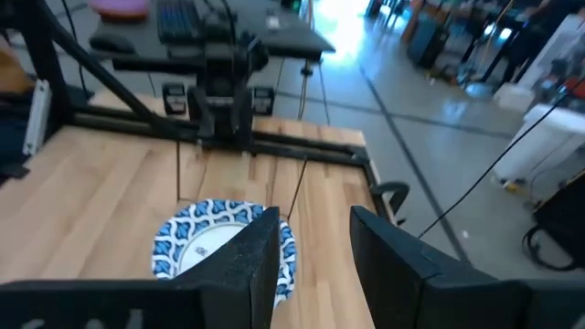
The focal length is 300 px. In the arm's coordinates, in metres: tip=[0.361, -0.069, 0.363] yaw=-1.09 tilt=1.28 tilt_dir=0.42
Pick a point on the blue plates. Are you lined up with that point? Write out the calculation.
Blue plates: at (206, 232)
Going straight down, the gripper lands: below the image
Error right in the image ≈ -0.077 m
Error up in the image ≈ 0.217 m
Image right, in the arm's axes = (cos(yaw), sin(yaw)) = (cos(-1.09), sin(-1.09)) = (0.462, -0.887)
Image up, in the arm's axes = (-sin(yaw), cos(yaw)) = (0.887, 0.462)
Move = error right × image right + error up × image up = -0.077 × (0.462, -0.887) + 0.217 × (0.887, 0.462) = (0.157, 0.169) m
Goal = tip + move = (0.361, -0.069) + (0.157, 0.169) = (0.518, 0.100) m
Length of the move = √(0.157² + 0.169²) = 0.231 m
Lined up (within 0.02 m)? 0.231 ≥ 0.02, so no
